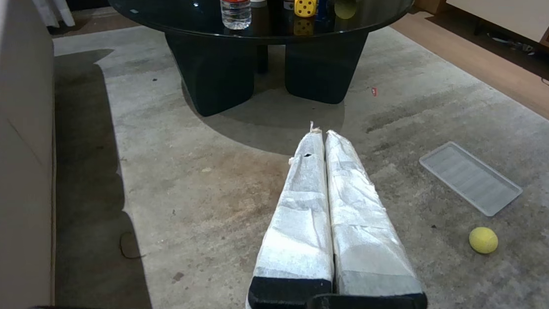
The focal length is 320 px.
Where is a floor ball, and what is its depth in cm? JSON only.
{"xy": [482, 239], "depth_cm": 79.7}
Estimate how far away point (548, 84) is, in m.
1.465
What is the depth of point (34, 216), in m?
0.578
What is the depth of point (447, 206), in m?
0.933
